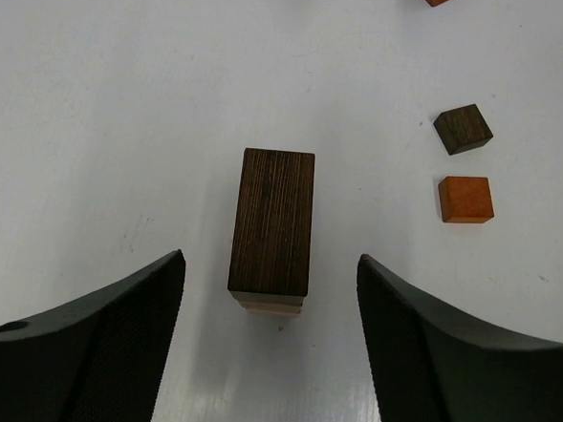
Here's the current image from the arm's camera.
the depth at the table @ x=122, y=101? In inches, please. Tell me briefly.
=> Estimated at 11.2 inches.
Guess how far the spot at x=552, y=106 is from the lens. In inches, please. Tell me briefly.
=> 11.7 inches, roughly.
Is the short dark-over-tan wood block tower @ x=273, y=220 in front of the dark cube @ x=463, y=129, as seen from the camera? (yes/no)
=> yes
